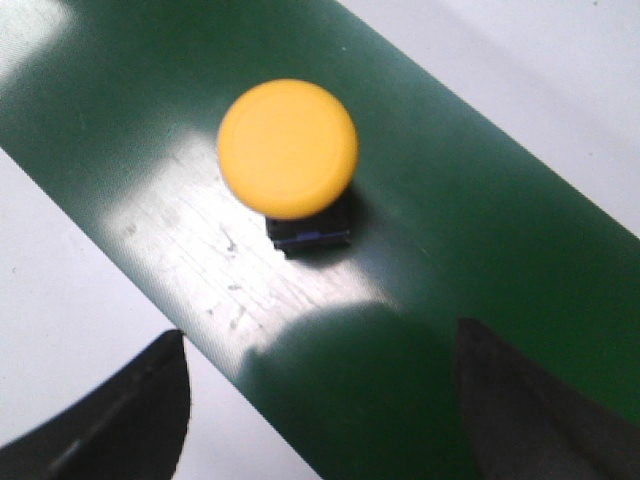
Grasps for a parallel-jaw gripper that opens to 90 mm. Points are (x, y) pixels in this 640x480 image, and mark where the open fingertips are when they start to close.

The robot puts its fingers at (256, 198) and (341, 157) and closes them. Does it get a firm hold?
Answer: No

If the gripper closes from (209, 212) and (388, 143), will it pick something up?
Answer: Yes

